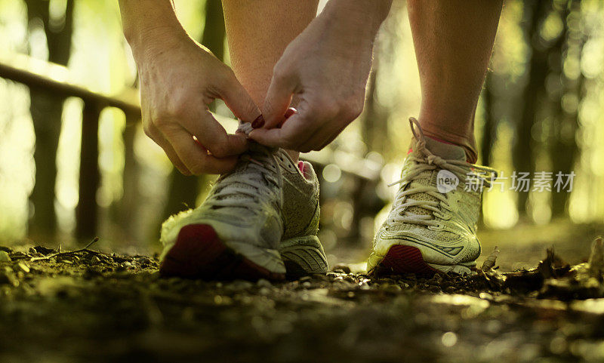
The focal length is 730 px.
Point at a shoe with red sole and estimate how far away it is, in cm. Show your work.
Location: (249, 224)
Endpoints: (160, 266), (317, 192)
Apparent size = √((317 - 160)² + (266 - 192)²) = 174 px
Real size ≈ 19.0 cm
Depth = focal length · real size / apparent size = 730 · 19.0 / 174 = 79.7 cm
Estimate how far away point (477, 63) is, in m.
1.003
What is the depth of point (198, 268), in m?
0.740
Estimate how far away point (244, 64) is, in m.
0.935
